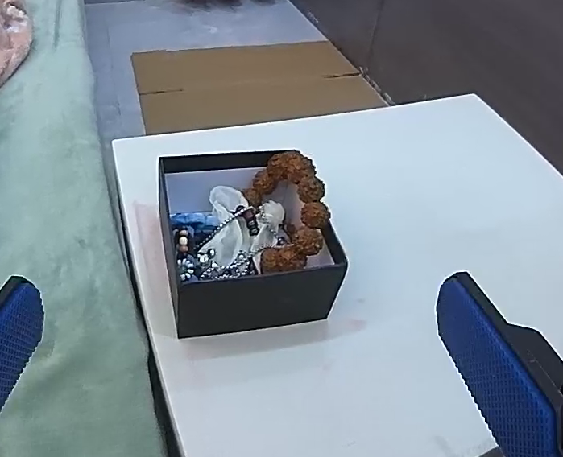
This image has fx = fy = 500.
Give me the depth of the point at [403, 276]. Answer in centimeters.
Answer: 38.4 centimeters
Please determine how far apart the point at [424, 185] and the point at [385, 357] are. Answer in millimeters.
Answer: 197 millimeters
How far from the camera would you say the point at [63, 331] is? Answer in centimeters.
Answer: 31.0 centimeters
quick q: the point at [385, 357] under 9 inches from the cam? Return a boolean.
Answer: false
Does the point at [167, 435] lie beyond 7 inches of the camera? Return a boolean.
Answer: true
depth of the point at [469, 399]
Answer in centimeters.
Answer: 31.2 centimeters
